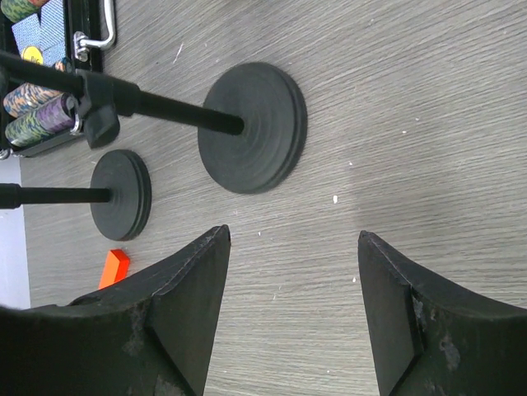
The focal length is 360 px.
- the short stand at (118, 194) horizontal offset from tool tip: 8.0 inches to the left
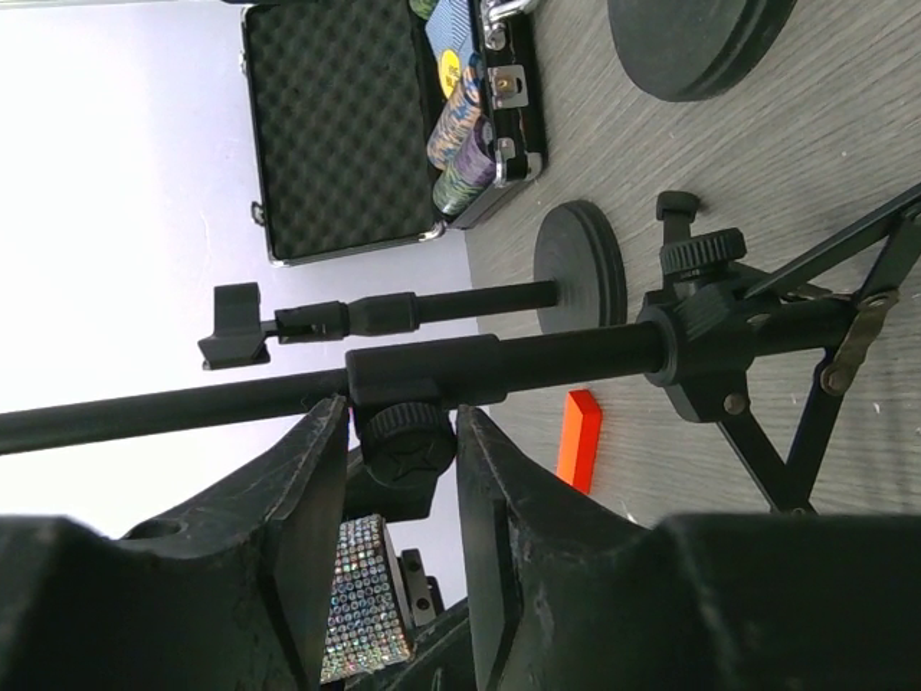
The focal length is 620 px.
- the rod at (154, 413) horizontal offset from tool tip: 2.5 inches to the left
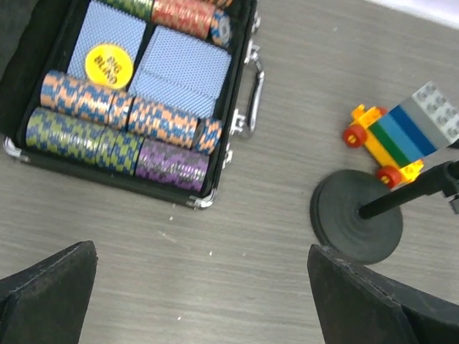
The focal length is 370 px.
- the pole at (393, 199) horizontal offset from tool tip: 7.4 inches to the right
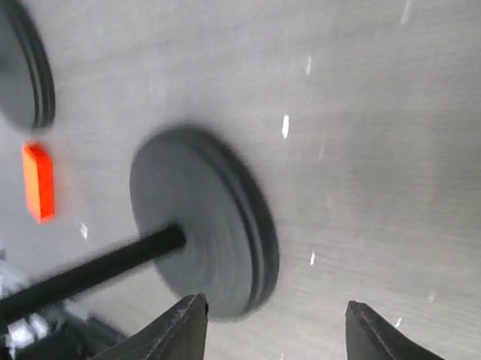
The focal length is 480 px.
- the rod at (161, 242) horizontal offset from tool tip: 2.4 inches to the left
